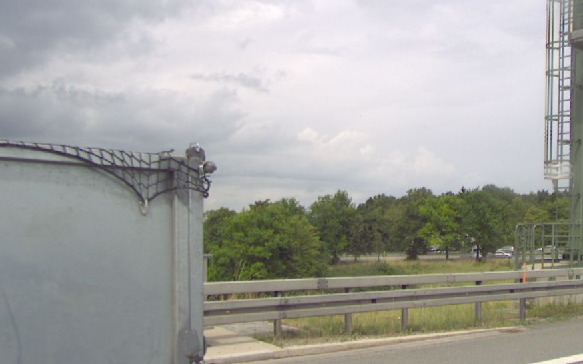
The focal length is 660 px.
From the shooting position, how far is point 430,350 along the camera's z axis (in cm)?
894

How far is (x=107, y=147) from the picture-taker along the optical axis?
2251 mm

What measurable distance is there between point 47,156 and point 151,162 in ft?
1.13

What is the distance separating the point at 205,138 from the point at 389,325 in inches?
359

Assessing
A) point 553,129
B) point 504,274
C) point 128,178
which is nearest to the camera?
point 128,178

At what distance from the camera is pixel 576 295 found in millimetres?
15927

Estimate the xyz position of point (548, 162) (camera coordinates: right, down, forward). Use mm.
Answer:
(6682, -501, 16733)

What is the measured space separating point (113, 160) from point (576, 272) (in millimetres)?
13920

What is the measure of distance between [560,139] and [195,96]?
1660 centimetres

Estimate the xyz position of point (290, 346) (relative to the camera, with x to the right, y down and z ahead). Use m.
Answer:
(0.00, 2.15, 8.88)

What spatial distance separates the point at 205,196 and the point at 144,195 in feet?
0.74

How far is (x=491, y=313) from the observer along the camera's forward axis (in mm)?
13017

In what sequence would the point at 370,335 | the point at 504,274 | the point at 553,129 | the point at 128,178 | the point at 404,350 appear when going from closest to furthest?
the point at 128,178 < the point at 404,350 < the point at 370,335 < the point at 504,274 < the point at 553,129

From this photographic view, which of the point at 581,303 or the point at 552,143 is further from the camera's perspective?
the point at 552,143

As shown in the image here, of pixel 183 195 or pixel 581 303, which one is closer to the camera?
pixel 183 195

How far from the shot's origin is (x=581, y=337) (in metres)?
10.0

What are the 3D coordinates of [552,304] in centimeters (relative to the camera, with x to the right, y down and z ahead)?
(641, 286, 1550)

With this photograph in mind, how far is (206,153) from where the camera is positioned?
8.27 ft

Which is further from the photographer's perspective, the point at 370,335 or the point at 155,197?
the point at 370,335

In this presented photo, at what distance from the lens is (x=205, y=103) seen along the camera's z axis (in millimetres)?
2494

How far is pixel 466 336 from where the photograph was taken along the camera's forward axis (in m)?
10.4

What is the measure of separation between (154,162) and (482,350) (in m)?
7.65

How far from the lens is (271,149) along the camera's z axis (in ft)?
8.75
